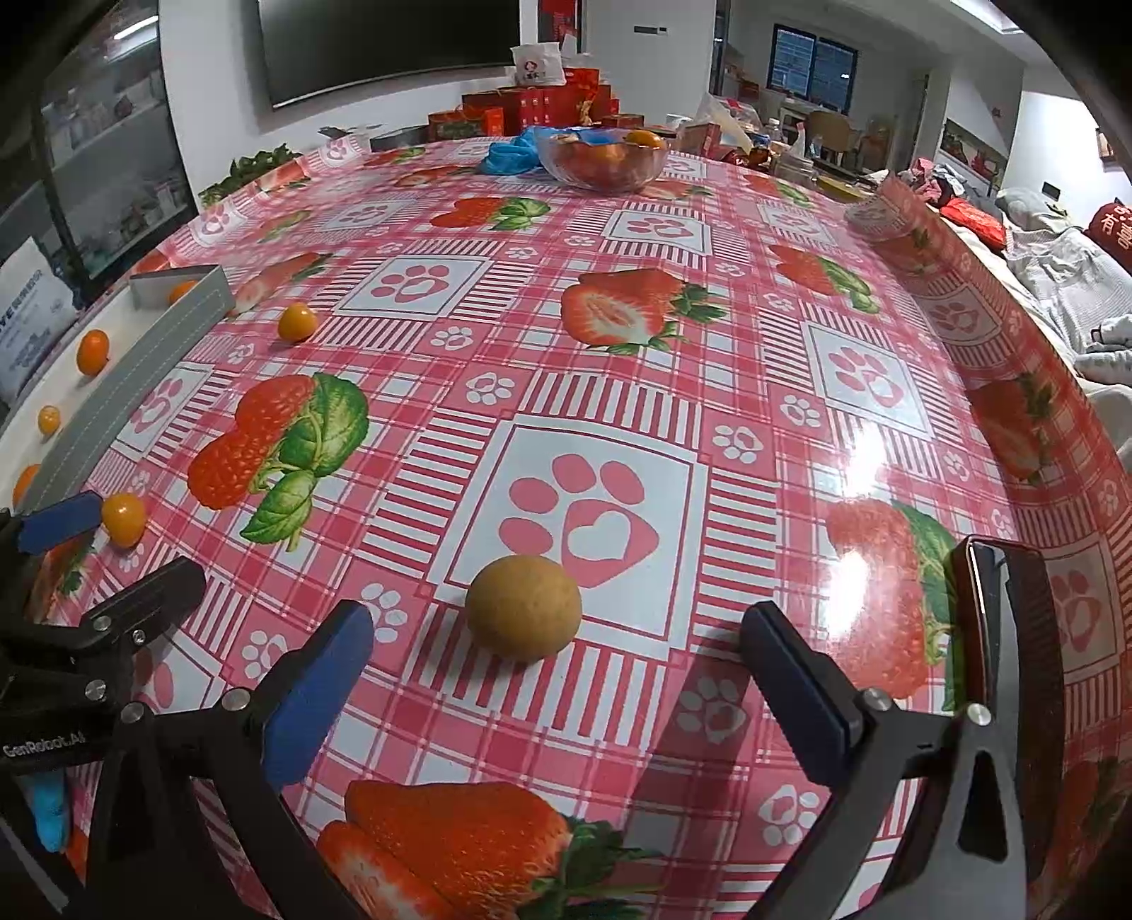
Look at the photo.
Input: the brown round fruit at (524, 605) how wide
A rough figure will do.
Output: 0.03 m
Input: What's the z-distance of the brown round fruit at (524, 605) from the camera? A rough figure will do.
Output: 0.09 m
